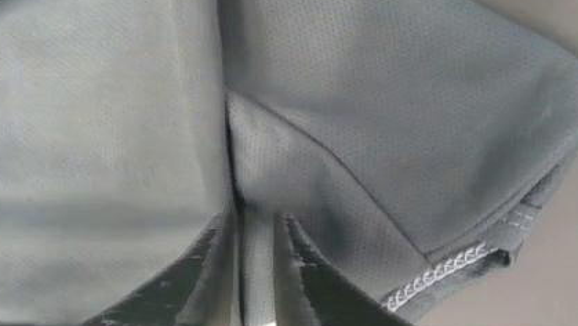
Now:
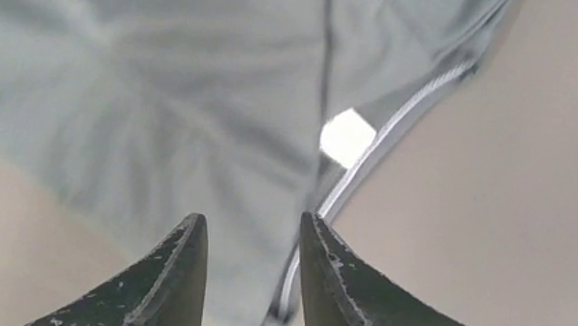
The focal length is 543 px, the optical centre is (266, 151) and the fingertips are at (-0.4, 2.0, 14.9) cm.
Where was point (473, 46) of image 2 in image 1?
[504, 236]
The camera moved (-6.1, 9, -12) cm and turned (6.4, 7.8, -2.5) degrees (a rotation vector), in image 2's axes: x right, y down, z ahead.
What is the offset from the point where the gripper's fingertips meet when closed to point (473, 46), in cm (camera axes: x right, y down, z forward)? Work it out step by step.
Match in image 1: (504, 236)
Lens distortion: small
With the camera's turn undone = (504, 236) rotated by (-6.4, -7.8, 2.5) degrees = (420, 302)
Shift in y = 302 - 46 = 256 px
Pixels from centre = 302 - 151 = 151 px
Depth = (focal length * move down - pixels from centre * move ahead) / shift = (543 * 9 - 151 * (-12)) / 256 = (4887 - (-1812)) / 256 = 6699 / 256 = 26.2 cm
Right of the camera = (x - centre x) * depth / focal length = (473 - 266) * 26.2 / 543 = 10.0 cm
Down from the camera = (y - centre y) * depth / focal length = (46 - 151) * 26.2 / 543 = -5.1 cm
From the fingertips = (right, down, depth) - fingertips = (10.0, -5.1, 26.2) - (-0.4, 2.0, 14.9) = (10.4, -7.1, 11.3) cm
Between the fingers? no
